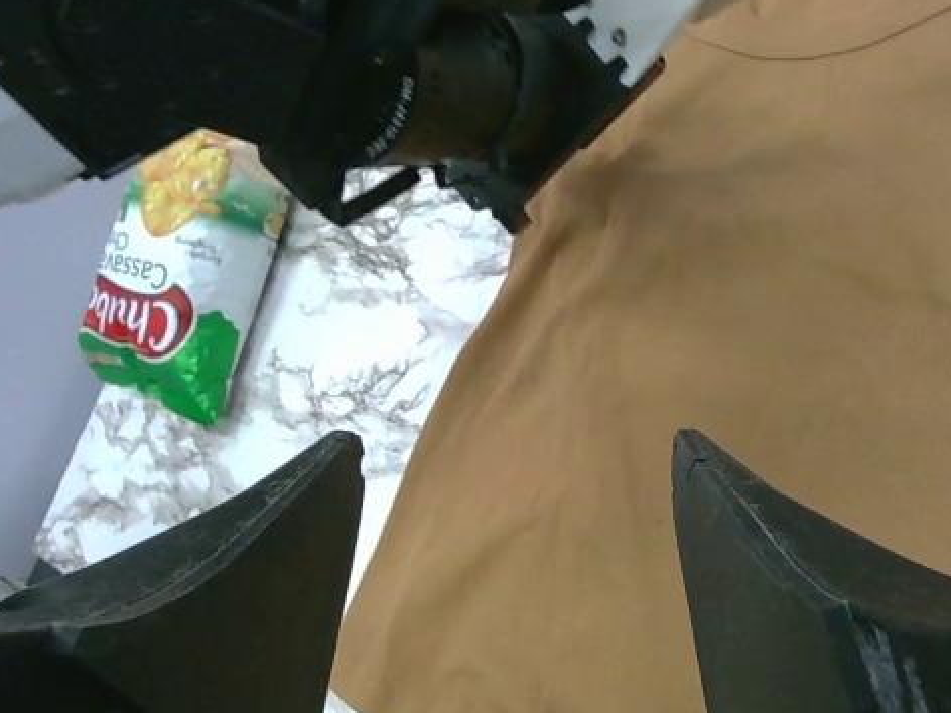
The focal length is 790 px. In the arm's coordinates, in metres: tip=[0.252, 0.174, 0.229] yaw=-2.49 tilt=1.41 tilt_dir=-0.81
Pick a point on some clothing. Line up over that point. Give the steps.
Clothing: pixel (869, 250)
Going straight down, the gripper lands at: (836, 612)
Error right in the image ≈ 0.042 m
Error up in the image ≈ 0.148 m
Image right, in the arm's axes = (cos(yaw), sin(yaw)) = (cos(-2.49), sin(-2.49)) = (-0.795, -0.606)
Image up, in the arm's axes = (-sin(yaw), cos(yaw)) = (0.606, -0.795)
Move = error right × image right + error up × image up = 0.042 × (-0.795, -0.606) + 0.148 × (0.606, -0.795) = (0.056, -0.143) m
Goal = tip + move = (0.252, 0.174) + (0.056, -0.143) = (0.308, 0.031) m
Length of the move = √(0.056² + (-0.143)²) = 0.154 m
Already lined up (within 0.02 m)? 0.154 ≥ 0.02, so no
